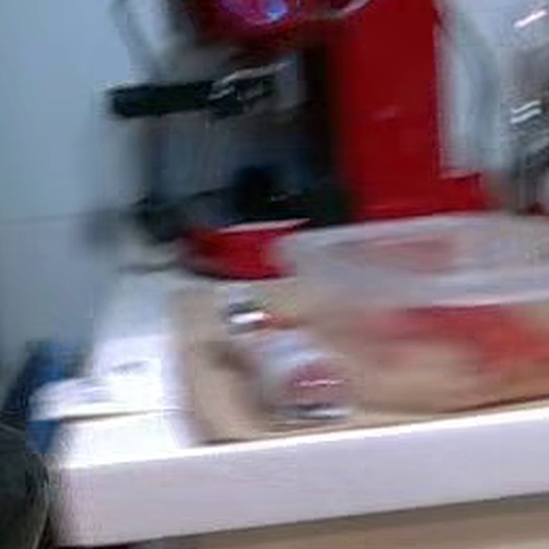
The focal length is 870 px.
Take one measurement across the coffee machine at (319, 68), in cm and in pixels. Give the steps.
Real size ≈ 29.1 cm
Endpoints: (113, 110), (448, 42)
Apparent size = √((448 - 113)² + (110 - 42)²) = 342 px
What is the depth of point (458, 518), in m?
0.374
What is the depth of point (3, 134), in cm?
86.1
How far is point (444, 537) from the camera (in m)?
0.377
